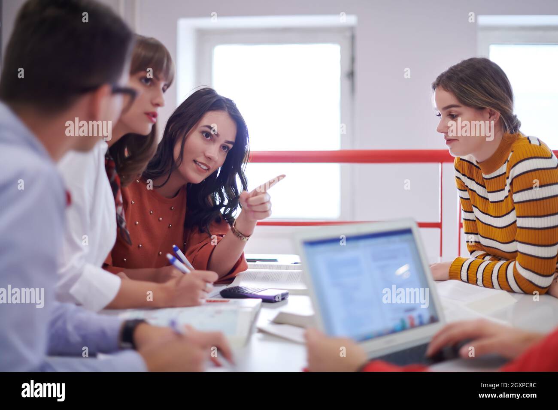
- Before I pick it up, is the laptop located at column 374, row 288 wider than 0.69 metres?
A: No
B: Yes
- A
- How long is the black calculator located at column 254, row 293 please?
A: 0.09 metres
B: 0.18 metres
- B
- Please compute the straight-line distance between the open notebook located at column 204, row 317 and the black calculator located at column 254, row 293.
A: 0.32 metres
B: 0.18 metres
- A
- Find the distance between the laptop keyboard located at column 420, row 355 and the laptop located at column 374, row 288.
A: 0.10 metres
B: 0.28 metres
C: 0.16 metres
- C
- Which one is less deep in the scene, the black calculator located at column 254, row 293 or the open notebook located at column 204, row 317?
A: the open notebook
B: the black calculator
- A
